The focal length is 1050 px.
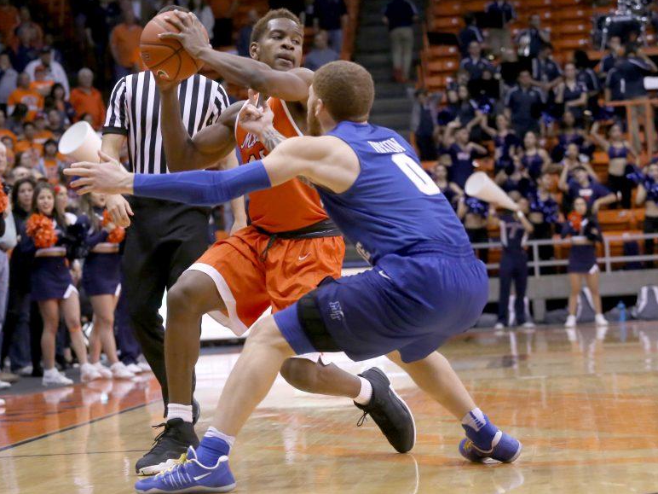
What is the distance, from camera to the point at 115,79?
18.6m

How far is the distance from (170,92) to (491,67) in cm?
1408

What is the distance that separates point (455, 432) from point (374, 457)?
71 centimetres

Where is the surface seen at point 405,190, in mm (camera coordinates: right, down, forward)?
(292, -215, 4030)

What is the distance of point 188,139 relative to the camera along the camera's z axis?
483 centimetres

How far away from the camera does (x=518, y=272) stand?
48.7 feet

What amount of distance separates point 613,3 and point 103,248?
13.4 metres

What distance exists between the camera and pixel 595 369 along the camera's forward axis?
788cm

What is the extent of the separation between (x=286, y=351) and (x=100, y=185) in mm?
933

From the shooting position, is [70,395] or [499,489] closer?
[499,489]

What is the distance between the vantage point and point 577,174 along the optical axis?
601 inches

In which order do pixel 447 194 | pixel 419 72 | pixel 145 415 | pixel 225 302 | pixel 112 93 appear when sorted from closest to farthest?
pixel 225 302 < pixel 112 93 < pixel 145 415 < pixel 447 194 < pixel 419 72

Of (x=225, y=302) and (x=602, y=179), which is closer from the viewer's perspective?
(x=225, y=302)

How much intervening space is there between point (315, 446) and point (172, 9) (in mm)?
2114

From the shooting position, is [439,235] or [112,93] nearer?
[439,235]

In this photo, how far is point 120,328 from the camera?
10.7 metres

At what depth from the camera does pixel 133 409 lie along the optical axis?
7039 mm

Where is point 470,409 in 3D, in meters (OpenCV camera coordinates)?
(0.60, 0.69, 4.48)

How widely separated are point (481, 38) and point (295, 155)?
1575cm

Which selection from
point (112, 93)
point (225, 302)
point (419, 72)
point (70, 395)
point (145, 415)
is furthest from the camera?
point (419, 72)

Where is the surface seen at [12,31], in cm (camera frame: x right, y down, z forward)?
(-527, -359, 1758)

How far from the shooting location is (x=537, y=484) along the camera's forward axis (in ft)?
12.7

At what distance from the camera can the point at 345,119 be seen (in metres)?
4.16
